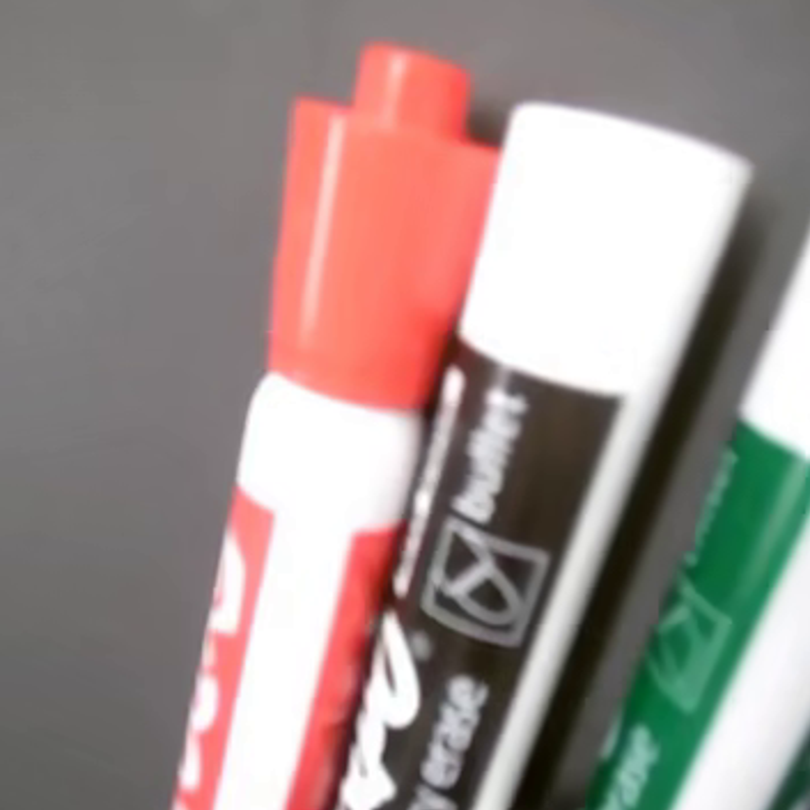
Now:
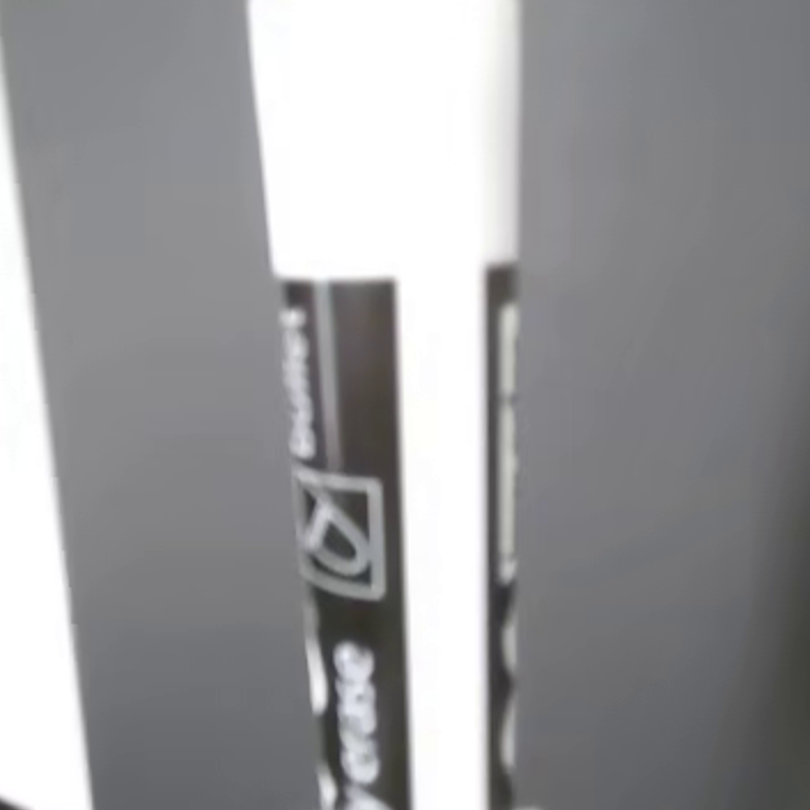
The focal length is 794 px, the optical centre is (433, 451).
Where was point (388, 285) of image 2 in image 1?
moved
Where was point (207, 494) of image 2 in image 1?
out of view
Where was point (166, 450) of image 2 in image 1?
out of view
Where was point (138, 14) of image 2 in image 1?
out of view
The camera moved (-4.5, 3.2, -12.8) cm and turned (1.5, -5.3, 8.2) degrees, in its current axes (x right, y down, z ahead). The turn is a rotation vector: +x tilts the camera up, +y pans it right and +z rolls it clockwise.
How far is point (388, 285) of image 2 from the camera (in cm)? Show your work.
Same point in image 1: it moved, so can't triangulate
Depth by eye ≈ 6.0 cm
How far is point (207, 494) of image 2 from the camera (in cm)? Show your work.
Same point in image 1: out of view, so can't triangulate
Depth by eye ≈ 28.1 cm
